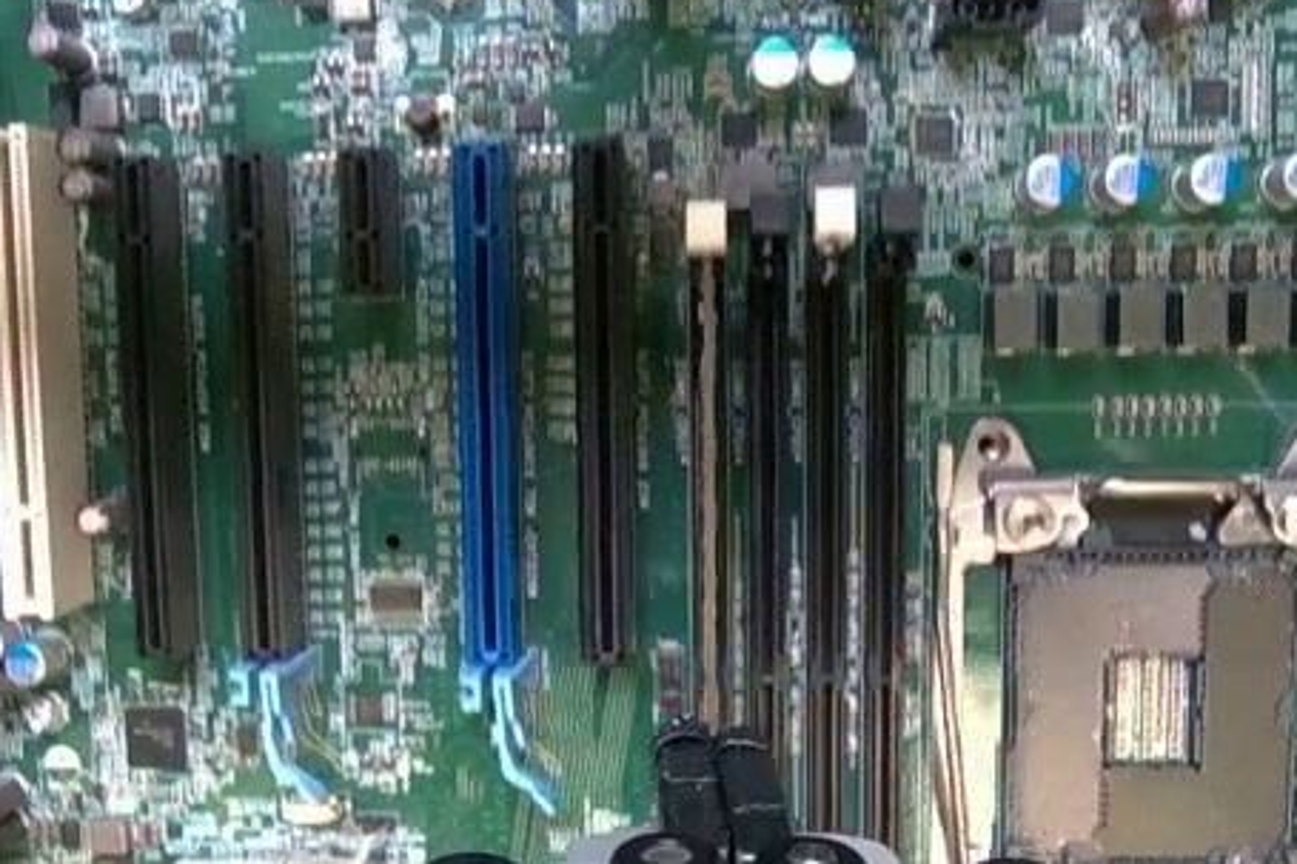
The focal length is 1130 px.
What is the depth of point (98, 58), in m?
0.201
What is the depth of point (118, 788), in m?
0.213
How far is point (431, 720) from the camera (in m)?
0.208
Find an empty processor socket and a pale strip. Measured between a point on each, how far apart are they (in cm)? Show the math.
Empty processor socket: at (1155, 688), depth ≈ 19.6 cm
Pale strip: at (705, 474), depth ≈ 19.6 cm
Offset in the image plane ≈ 8.8 cm
Depth offset = 19.6 − 19.6 = 0.0 cm
Straight-line distance = √(offset in the image plane² + depth offset²) = √(8.8² + 0.0²) = 8.8 cm
